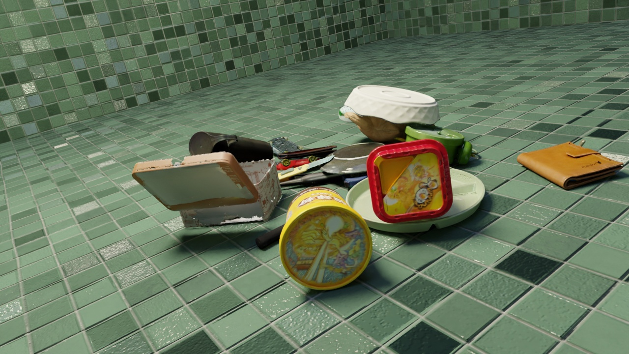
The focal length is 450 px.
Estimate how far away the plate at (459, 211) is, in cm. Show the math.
Edges: (347, 204), (485, 188)
True size ~ 23.6 cm
Size in pixels = sqrt((485 - 347)**2 + (204 - 188)**2) = 139 px
Depth = focal length * true size / size in pixels = 450 * 23.6 / 139 = 76.4 cm
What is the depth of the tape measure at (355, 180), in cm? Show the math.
Edges: (343, 183), (367, 177)
True size ~ 4.9 cm
Size in pixels = sqrt((367 - 343)**2 + (183 - 177)**2) = 25 px
Depth = focal length * true size / size in pixels = 450 * 4.9 / 25 = 88.2 cm
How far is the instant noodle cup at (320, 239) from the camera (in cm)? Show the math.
Edges: (325, 187), (325, 290)
True size ~ 14.1 cm
Size in pixels = 290 - 187 = 103 px
Depth = focal length * true size / size in pixels = 450 * 14.1 / 103 = 61.6 cm
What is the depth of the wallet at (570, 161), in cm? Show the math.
Edges: (517, 157), (623, 166)
True size ~ 18.3 cm
Size in pixels = sqrt((623 - 517)**2 + (166 - 157)**2) = 106 px
Depth = focal length * true size / size in pixels = 450 * 18.3 / 106 = 77.7 cm
